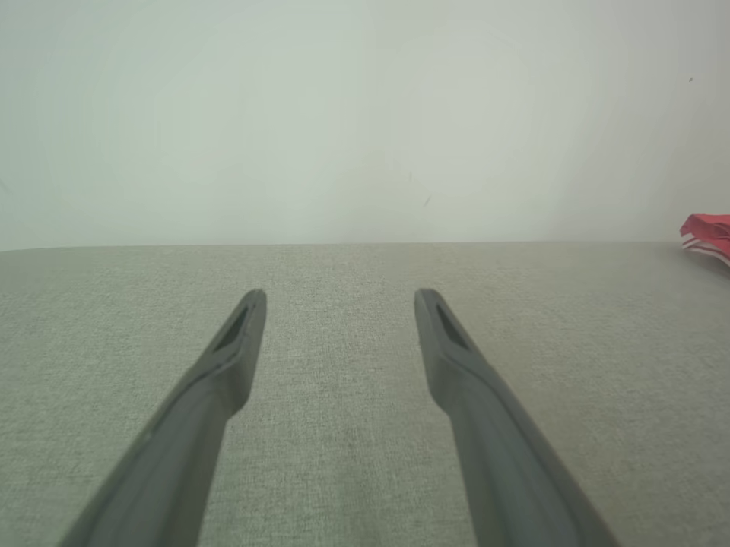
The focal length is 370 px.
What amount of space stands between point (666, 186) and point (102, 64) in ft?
2.841

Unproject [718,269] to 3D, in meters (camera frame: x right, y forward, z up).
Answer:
(0.367, 0.393, 0.004)

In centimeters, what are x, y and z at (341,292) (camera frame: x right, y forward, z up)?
(-1.9, 29.8, -1.6)

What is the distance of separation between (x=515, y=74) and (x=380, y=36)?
195 millimetres

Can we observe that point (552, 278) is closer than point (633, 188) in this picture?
Yes

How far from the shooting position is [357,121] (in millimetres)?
513

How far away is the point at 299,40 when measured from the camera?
45.5cm

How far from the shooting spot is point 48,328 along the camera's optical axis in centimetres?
23.1

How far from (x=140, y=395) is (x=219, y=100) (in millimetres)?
406

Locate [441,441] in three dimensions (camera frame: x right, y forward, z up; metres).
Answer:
(0.039, 0.185, -0.085)

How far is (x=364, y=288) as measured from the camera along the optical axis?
1.010ft

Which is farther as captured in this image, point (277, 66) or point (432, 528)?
point (277, 66)

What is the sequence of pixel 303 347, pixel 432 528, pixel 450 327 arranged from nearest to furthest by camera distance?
pixel 450 327 → pixel 432 528 → pixel 303 347

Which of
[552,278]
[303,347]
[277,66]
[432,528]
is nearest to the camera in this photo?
[432,528]

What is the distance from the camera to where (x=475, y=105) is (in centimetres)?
53.6

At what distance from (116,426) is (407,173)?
0.488 metres

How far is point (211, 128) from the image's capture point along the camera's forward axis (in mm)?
479

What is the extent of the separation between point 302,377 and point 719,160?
2.665 feet

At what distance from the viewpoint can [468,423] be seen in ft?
0.241

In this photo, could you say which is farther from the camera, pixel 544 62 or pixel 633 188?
pixel 633 188

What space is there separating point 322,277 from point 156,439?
26.2cm

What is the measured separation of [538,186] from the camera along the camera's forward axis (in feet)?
2.005

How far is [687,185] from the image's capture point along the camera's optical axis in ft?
2.159
